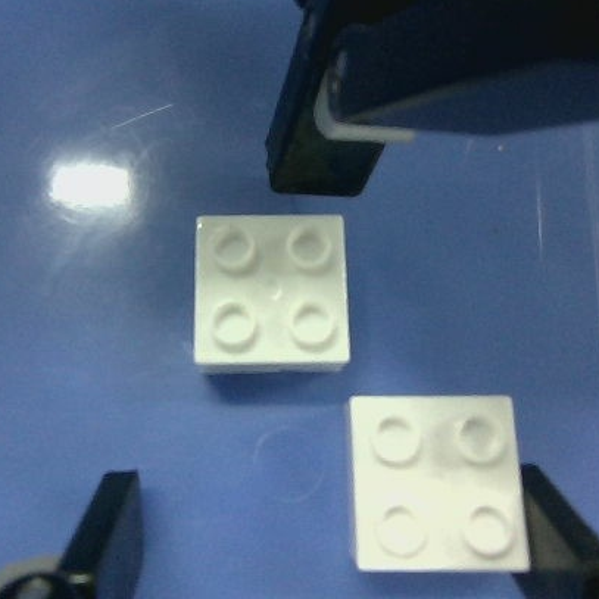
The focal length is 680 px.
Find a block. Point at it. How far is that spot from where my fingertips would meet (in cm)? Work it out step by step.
Where the fingertips would meet: at (318, 492), depth: about 16.0 cm
Block: at (270, 271), depth: about 14.4 cm
Forward = object depth - fingertip depth = 14.4 - 16.0 = -1.6 cm
Right of the fingertips: about -1.1 cm
Down from the fingertips: about -5.2 cm
Distance = sqrt(forward^2 + right^2 + down^2) = sqrt((-1.6)^2 + (-1.1)^2 + (-5.2)^2) = 5.6 cm
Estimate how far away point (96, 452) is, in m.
0.15
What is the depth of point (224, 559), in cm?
14.7
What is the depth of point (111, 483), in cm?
14.2
